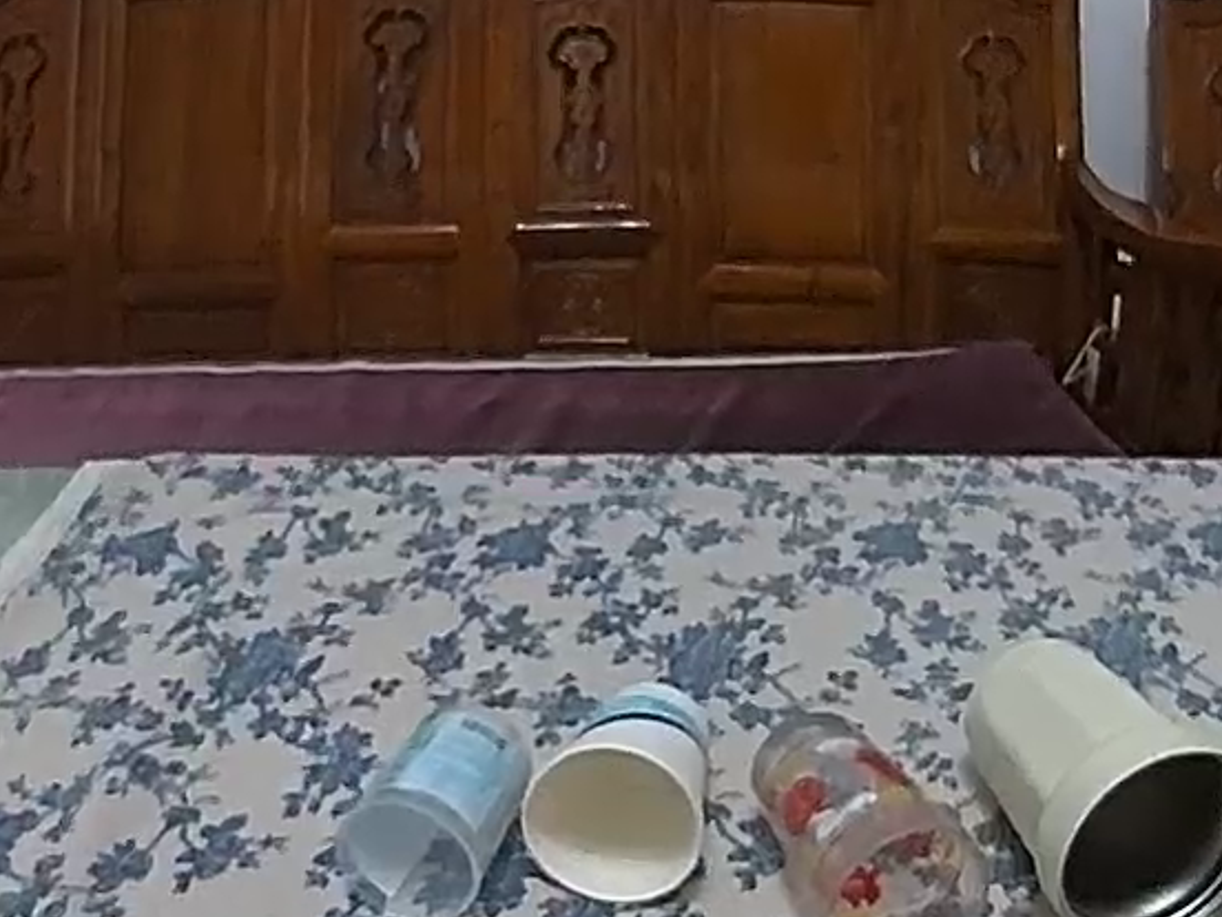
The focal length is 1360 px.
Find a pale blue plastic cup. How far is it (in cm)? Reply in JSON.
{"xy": [435, 805], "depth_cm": 50.2}
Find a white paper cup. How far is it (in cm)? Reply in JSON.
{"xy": [616, 822], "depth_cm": 52.7}
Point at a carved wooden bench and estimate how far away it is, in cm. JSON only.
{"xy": [335, 202], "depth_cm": 155.2}
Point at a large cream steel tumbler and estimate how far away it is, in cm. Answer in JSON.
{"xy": [1114, 827], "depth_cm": 51.9}
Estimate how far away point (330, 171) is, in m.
1.544
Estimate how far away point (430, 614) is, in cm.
75.0
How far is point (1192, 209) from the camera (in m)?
1.580
